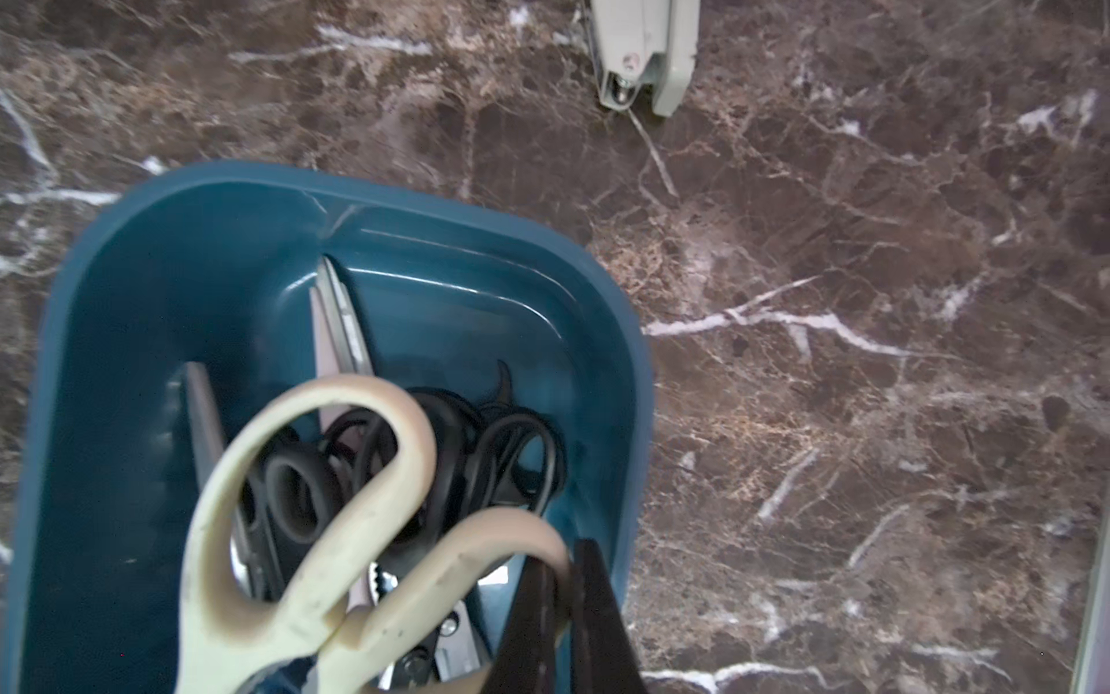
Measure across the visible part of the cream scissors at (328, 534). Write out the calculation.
Physical size ≈ 9.5 cm
Edge pixels: (188, 534), (558, 534)
Size in the image = 558 - 188 = 370 px
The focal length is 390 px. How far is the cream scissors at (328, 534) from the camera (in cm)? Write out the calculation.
Depth = focal length * physical size / size in the image = 390 * 9.5 / 370 = 10.0 cm
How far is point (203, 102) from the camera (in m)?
0.163
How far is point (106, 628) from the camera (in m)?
0.121
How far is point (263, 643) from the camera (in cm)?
9.8
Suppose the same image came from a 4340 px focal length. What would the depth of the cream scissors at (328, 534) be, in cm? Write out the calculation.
Depth = focal length * physical size / size in the image = 4340 * 9.5 / 370 = 111.4 cm
